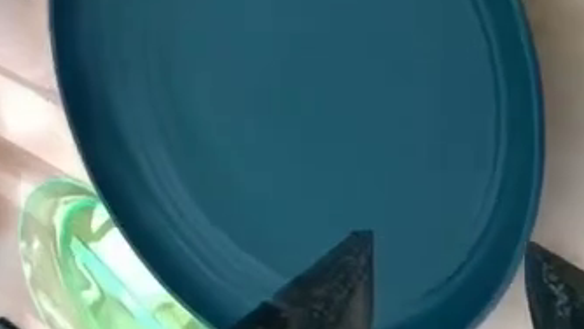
Compared to the spot at column 263, row 256, how much farther from the lens is the spot at column 140, row 275?
1: 8.8 cm 2: 31.6 cm 3: 59.8 cm 4: 16.7 cm
-> 1
Camera-to-spot at column 142, row 11 range?
1: 15.7 cm 2: 11.0 cm 3: 7.7 cm 4: 22.5 cm
-> 4
Measure the straight-line distance from the spot at column 142, row 11 to the spot at column 263, row 256.
1: 7.0 cm 2: 10.5 cm
-> 2
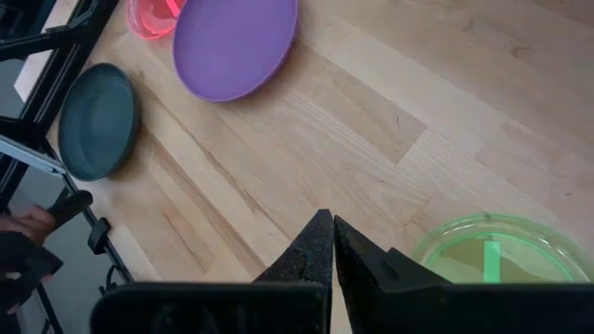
Compared to the spot at column 455, row 38, how much farther from the lens is the spot at column 205, row 36?
1: 6.5 cm 2: 12.2 cm
-> 2
Camera-to-spot at column 269, row 185 range?
1: 19.2 cm 2: 36.7 cm 3: 70.0 cm 4: 133.7 cm
-> 2
Measure the straight-line distance from the spot at column 317, row 144 to the spot at column 205, row 36.
1: 22.9 cm 2: 48.1 cm 3: 10.9 cm
-> 1
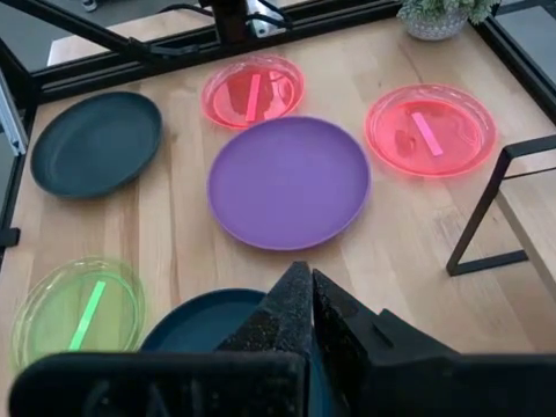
Compared to the spot at column 346, row 269, how much farther from the lens is the spot at column 42, row 219?
1: 29.7 cm 2: 4.8 cm 3: 16.2 cm 4: 8.8 cm
-> 4
Camera-to-spot at column 16, row 125 range?
1: 56.3 cm 2: 91.6 cm
-> 1
Measure the straight-line distance from the spot at column 211, row 319 to the spot at column 42, row 219.
1: 29.3 cm 2: 9.1 cm 3: 52.4 cm 4: 16.4 cm
-> 1
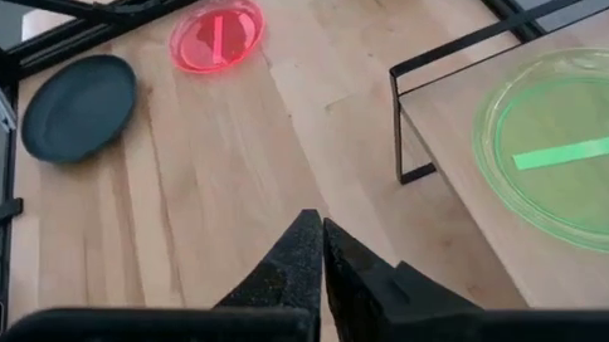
Compared to the spot at column 290, row 148, how much farther from the lens is the spot at column 126, row 39?
1: 10.1 cm 2: 15.5 cm
-> 2
Camera-to-spot at column 170, row 172 range?
1: 52.8 cm 2: 29.2 cm 3: 95.5 cm 4: 16.1 cm
-> 1
Measure the straight-line distance from the spot at column 170, row 172 to the spot at column 290, row 148.
1: 6.9 cm 2: 16.2 cm 3: 4.5 cm 4: 10.6 cm
-> 2
